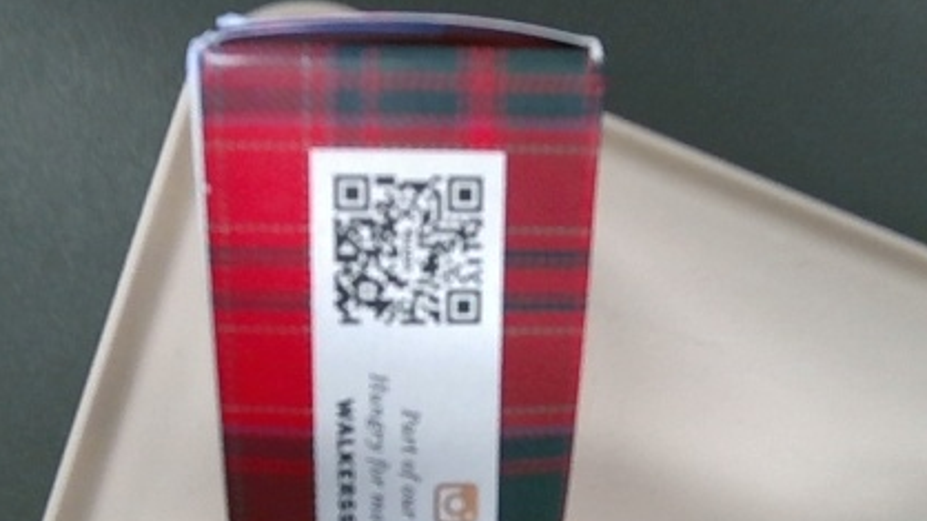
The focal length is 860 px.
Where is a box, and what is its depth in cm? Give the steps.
Position in the image: (391, 435)
Endpoints: (226, 460), (573, 445)
Span in the image = √((573 − 226)² + (460 − 445)²) = 347 px
Real span ≈ 3.4 cm
Distance from the camera = focal length × real span ÷ span in the image = 860 × 3.4 ÷ 347 = 8.4 cm
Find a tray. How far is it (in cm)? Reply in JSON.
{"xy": [792, 479], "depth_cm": 26.5}
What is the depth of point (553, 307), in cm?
7.8
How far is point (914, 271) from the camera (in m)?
0.264
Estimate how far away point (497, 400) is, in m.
0.081
